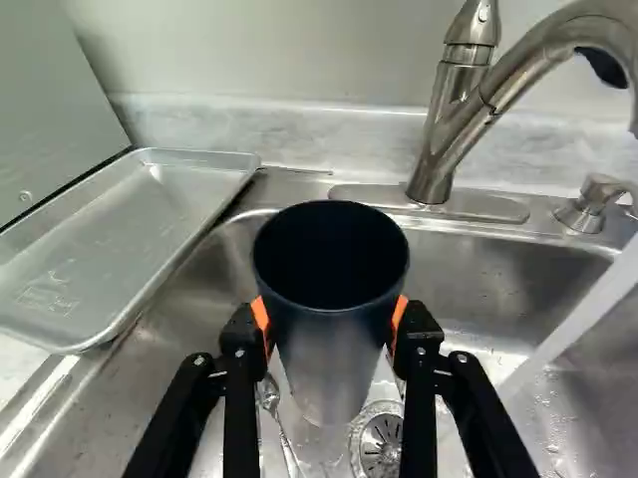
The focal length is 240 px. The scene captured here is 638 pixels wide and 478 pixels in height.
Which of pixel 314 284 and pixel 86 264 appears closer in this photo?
pixel 314 284

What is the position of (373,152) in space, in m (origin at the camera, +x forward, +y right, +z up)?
(0.368, 0.070, 0.149)

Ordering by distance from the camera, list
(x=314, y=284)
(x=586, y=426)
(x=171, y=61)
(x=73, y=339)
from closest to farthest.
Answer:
(x=314, y=284)
(x=73, y=339)
(x=586, y=426)
(x=171, y=61)

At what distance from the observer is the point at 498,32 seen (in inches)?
7.65

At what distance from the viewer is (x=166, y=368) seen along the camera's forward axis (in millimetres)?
234

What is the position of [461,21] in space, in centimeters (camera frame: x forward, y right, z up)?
(19.7, 11.3, 19.4)

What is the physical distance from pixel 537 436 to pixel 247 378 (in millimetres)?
404

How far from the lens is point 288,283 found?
14.5cm

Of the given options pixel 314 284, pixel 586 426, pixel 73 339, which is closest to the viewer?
pixel 314 284

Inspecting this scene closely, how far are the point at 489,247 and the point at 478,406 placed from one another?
25.2 cm

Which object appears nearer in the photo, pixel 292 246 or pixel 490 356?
pixel 292 246

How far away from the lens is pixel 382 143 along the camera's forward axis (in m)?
0.358

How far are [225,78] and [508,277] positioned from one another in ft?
1.613

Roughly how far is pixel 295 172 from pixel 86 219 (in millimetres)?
294

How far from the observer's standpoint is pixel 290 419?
33.0cm

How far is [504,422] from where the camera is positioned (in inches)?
3.52

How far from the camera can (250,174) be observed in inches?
13.61

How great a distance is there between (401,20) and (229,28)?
0.221 m

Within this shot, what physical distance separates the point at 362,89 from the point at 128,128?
0.408 meters

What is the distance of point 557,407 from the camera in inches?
12.26

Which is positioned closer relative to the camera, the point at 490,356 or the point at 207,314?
the point at 207,314

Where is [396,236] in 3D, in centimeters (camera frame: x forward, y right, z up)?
(11.4, 3.3, 0.6)

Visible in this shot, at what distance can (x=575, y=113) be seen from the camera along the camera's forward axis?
30.8 cm
